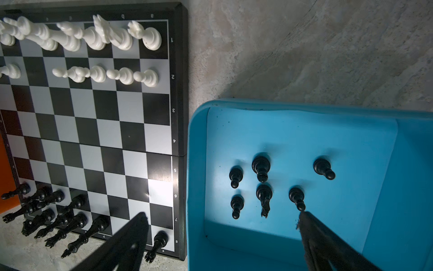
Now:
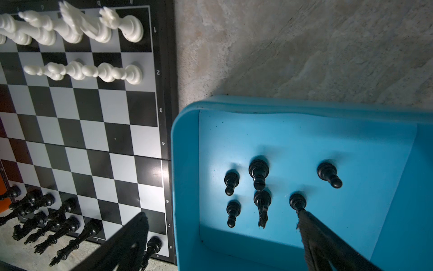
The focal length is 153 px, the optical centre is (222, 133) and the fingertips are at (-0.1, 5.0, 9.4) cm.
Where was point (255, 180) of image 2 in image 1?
[258, 173]
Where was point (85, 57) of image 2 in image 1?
[106, 62]
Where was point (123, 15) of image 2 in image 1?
[145, 27]
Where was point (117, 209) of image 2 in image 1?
[126, 205]
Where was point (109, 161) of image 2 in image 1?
[121, 158]
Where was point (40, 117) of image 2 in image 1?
[58, 117]
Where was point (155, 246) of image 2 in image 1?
[162, 240]
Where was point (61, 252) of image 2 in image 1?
[72, 245]
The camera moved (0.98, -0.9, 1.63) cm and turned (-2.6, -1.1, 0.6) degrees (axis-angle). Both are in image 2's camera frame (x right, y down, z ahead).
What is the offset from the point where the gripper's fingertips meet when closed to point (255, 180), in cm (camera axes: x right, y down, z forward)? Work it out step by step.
Match in image 1: (258, 173)
Lens distortion: small
Without the rotation = (258, 173) rotated by (2.6, 1.1, -0.6) degrees = (261, 165)
Shift in y = 165 - 180 = -15 px
Pixels from centre = 165 - 133 = 32 px
Depth = (focal length * move down - pixels from centre * move ahead) / shift = (153 * (-0.9) - 32 * 1.63) / (-15) = (-137.7 - 52.16) / (-15) = -189.86 / (-15) = 12.7 cm
Right of the camera ≈ 2.8 cm
Down from the camera ≈ 3.7 cm
Offset = (right, down, depth) - fingertips = (2.8, 3.7, 12.7) - (-0.1, 5.0, 9.4) = (2.9, -1.3, 3.3) cm
Would the fingertips close on that exact spot? no
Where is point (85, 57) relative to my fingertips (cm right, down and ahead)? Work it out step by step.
Match in image 1: (106, 62)
Lens distortion: small
Without the rotation = (106, 62) rotated by (2.6, 1.1, -0.6) degrees = (107, 56)
Shift in x = 107 - 85 = 22 px
Pixels from centre = 107 - 222 = -115 px
Depth = (focal length * move right - pixels from centre * move ahead) / shift = (153 * 0.98 - (-115) * 1.63) / 22 = (149.94 - (-187.45)) / 22 = 337.39 / 22 = 15.3 cm
Right of the camera ≈ -13.8 cm
Down from the camera ≈ -7.1 cm
Offset = (right, down, depth) - fingertips = (-13.8, -7.1, 15.3) - (-0.1, 5.0, 9.4) = (-13.7, -12.1, 5.9) cm
Would the fingertips close on that exact spot? no
